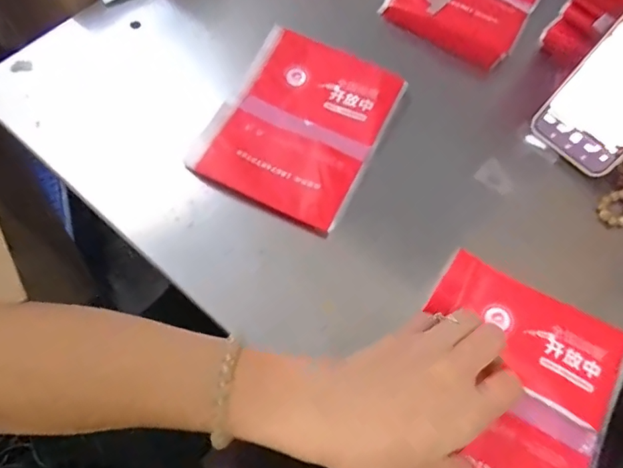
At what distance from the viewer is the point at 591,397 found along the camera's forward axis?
0.318 metres

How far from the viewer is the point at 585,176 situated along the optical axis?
39.8cm

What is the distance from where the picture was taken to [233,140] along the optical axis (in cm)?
39.5

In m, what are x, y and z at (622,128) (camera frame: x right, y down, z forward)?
(0.244, -0.083, 0.378)

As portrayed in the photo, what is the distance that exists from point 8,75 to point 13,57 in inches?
0.68

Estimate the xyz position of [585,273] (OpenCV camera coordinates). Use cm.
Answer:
(22.3, 3.2, 39.3)

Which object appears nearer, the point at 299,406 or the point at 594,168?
the point at 299,406

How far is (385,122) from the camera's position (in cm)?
41.2

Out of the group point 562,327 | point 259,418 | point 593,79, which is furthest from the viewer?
point 593,79

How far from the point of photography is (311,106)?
0.416 meters

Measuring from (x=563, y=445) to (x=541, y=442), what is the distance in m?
0.013

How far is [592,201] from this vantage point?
0.393m

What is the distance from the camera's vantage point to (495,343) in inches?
11.69

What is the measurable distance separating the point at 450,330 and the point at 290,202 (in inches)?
6.08

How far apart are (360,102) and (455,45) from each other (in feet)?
0.394

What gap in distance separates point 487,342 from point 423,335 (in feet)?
0.153

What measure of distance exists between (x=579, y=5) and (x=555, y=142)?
0.408 ft

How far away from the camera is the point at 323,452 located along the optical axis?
0.780 ft

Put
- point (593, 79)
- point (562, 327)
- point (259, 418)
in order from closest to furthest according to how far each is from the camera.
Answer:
point (259, 418) → point (562, 327) → point (593, 79)

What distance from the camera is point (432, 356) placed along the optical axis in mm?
272

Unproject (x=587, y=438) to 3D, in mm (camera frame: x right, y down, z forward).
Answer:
(179, 133, 313)

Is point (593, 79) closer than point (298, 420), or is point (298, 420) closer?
point (298, 420)

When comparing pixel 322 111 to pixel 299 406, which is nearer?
pixel 299 406
